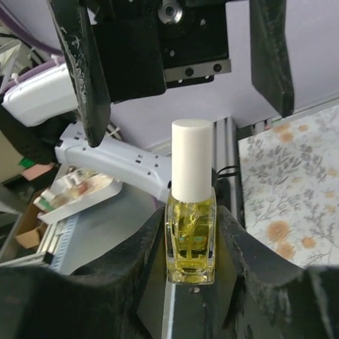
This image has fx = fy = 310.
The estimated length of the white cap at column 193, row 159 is 3 cm.
